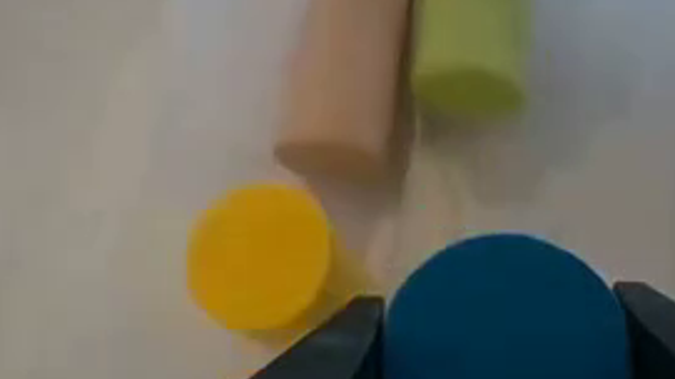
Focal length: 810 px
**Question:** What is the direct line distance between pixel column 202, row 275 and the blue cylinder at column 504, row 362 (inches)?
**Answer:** 3.1

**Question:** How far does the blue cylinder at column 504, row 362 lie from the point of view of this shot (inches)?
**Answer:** 3.4

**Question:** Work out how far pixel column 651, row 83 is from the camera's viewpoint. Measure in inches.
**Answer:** 8.7

